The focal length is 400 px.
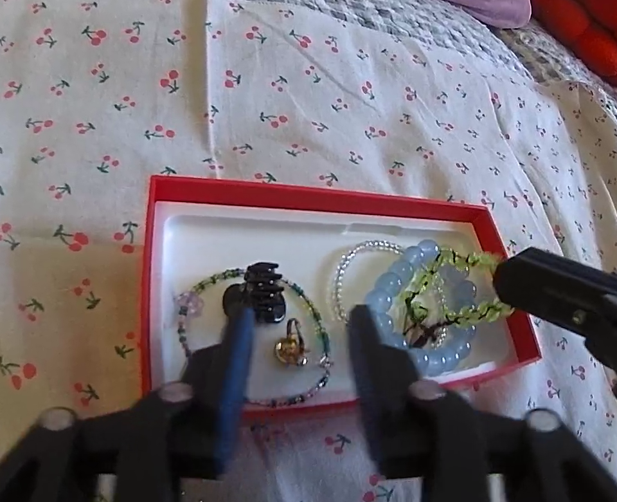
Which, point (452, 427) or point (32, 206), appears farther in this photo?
point (32, 206)

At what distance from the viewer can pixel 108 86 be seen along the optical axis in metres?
0.213

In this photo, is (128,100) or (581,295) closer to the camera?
(581,295)

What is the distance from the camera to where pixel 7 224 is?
15.3 cm

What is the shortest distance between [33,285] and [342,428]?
155 mm

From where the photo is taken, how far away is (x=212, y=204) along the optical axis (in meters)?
0.162

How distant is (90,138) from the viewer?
193 mm

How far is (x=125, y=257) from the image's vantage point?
17.7cm

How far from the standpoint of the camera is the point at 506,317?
18.6 centimetres

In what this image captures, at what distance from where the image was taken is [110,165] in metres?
0.191

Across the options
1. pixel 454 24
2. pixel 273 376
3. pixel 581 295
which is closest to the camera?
pixel 581 295

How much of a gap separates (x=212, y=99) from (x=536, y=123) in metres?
0.347

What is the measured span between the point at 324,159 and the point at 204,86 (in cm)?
9.1

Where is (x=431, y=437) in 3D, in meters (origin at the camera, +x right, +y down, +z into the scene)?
(0.024, 0.037, 0.070)

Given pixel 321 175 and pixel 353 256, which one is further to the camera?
pixel 321 175

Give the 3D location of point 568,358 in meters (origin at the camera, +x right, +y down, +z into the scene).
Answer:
(0.192, 0.083, 0.239)

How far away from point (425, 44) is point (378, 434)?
377 mm

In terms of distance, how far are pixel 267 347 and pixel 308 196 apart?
2.62 inches

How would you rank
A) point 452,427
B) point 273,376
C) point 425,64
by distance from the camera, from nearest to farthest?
point 452,427 → point 273,376 → point 425,64

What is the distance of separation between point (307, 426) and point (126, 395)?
8.0 centimetres

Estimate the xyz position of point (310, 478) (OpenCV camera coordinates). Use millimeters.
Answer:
(1, 100, 153)

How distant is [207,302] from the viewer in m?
0.148

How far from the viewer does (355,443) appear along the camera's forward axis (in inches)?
6.58
